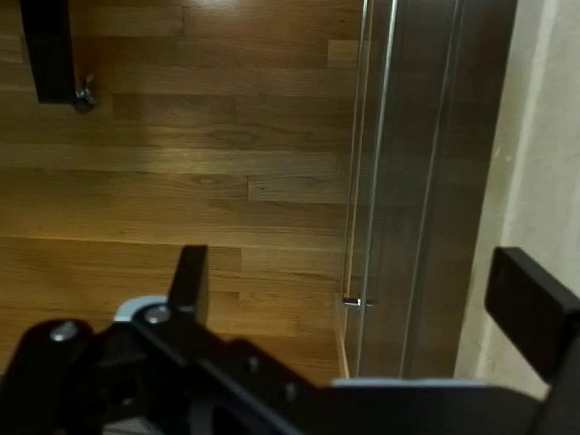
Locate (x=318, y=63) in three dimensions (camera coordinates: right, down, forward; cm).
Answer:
(5.5, -30.8, 105.6)

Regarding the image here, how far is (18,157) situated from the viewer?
3.708 feet

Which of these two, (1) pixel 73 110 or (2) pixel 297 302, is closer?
(1) pixel 73 110

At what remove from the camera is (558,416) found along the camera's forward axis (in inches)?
3.21

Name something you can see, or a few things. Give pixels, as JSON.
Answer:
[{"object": "slim metal handle", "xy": [358, 168]}]

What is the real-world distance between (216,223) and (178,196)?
10.4cm

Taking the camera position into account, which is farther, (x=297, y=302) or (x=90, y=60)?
(x=297, y=302)

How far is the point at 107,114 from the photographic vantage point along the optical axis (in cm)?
109.2

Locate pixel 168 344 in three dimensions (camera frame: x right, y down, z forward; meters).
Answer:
(-0.024, 0.026, 0.104)

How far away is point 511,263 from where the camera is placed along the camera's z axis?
152mm

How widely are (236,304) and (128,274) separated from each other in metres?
0.27

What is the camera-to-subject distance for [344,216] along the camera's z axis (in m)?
1.16

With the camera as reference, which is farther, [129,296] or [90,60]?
[129,296]

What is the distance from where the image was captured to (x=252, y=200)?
3.792ft

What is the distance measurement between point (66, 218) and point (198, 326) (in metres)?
1.18

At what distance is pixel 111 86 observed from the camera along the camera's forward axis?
1.07 m

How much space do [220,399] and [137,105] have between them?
108.0 cm

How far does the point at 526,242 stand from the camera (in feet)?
0.75
